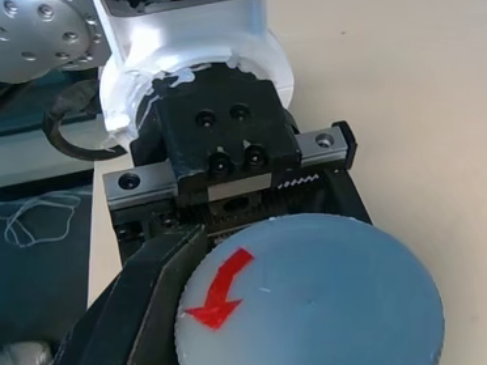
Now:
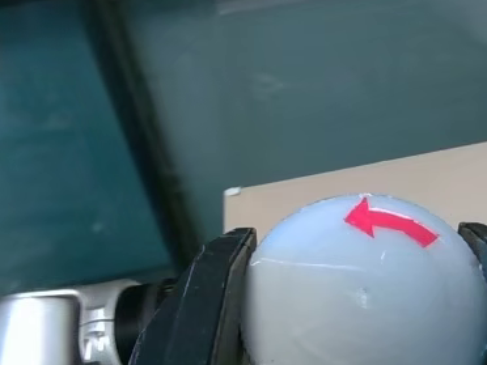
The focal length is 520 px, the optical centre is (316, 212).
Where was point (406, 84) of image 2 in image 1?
out of view
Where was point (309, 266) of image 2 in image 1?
moved
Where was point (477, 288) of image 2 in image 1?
moved
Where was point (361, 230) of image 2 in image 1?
moved
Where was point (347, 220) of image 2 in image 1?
moved
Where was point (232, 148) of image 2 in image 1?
out of view
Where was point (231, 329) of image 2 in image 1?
on the gripper
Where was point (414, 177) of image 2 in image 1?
out of view
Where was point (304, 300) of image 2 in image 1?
moved
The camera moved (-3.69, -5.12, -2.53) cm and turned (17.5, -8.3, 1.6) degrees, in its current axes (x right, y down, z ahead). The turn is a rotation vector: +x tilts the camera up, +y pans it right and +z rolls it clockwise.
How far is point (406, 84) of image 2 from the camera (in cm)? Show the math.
Match in image 1: out of view, so can't triangulate
Estimated depth: about 115.8 cm
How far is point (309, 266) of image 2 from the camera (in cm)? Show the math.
Match in image 1: it moved, so can't triangulate
Estimated depth: about 10.1 cm
